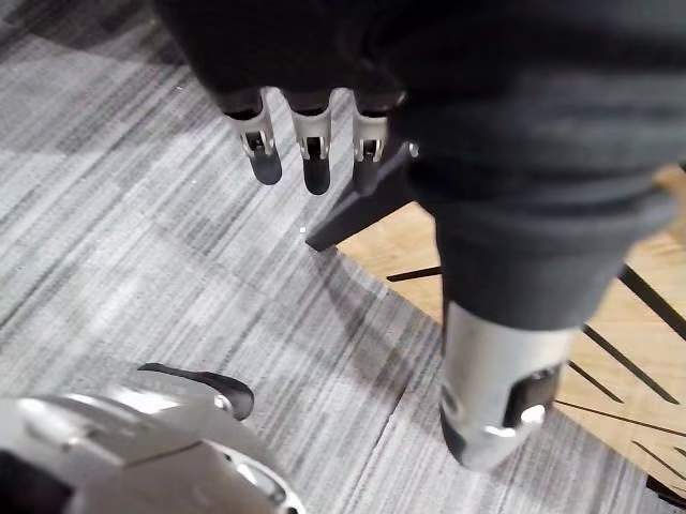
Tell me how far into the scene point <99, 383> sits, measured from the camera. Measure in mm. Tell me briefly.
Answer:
Depth: 444 millimeters.
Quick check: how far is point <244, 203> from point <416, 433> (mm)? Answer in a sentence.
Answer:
I get 515 millimeters.
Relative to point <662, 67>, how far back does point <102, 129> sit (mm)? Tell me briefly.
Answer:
About 475 millimeters further away.
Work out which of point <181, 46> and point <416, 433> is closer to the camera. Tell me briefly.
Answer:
Closer: point <181, 46>
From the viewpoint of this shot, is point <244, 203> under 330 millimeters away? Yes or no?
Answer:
no
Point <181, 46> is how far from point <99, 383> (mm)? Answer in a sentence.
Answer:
That's roughly 522 millimeters.
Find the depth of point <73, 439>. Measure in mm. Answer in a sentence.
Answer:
That's 102 millimeters.
